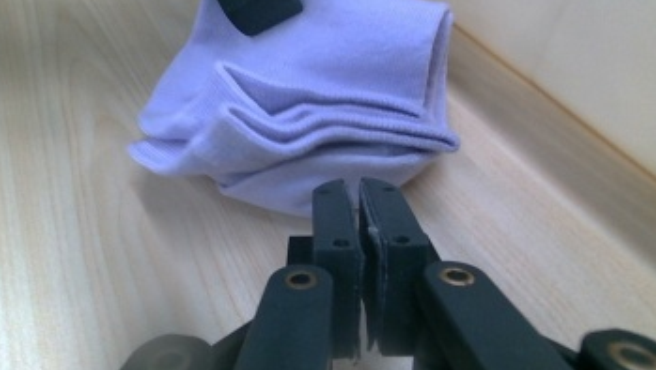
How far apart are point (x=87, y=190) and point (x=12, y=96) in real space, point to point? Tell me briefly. Approximately 2.7 inches.
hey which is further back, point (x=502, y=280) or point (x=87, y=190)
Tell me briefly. Point (x=87, y=190), by depth.
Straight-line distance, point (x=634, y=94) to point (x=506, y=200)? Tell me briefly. That's roughly 1.8 inches.
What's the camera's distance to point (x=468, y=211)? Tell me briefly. 5.2 inches from the camera.
